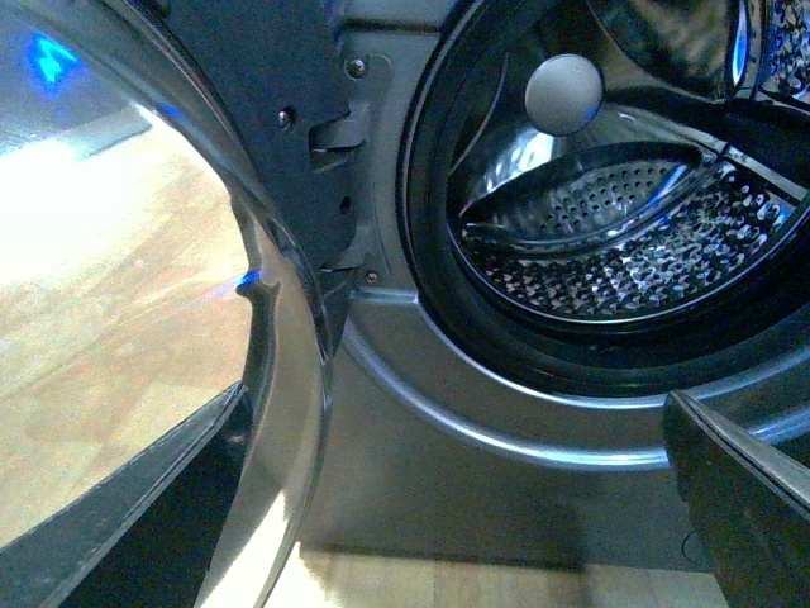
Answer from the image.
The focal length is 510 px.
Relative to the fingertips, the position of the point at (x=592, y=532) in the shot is lower.
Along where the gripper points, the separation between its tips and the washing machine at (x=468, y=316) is 0.29 meters.
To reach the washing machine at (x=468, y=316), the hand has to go right.
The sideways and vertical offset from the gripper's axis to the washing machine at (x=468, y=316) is 0.04 meters right and 0.15 meters down.
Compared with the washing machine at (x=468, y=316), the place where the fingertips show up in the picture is lower.
